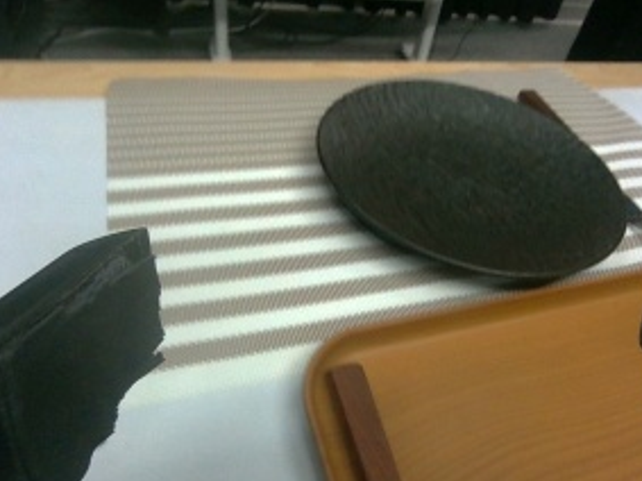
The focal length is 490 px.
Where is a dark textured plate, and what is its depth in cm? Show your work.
Pixel: (472, 180)
Endpoints: (320, 128), (622, 229)
Span in pixels = √((622 - 320)² + (229 - 128)²) = 318 px
True span ≈ 20.1 cm
Depth = focal length · true span / span in pixels = 490 · 20.1 / 318 = 31.0 cm
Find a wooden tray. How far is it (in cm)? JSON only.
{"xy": [531, 414], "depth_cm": 22.5}
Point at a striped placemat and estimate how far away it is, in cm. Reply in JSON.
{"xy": [277, 275], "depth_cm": 26.1}
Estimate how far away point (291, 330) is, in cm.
23.8
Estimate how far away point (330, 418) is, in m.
0.203
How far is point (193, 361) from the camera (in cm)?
21.9
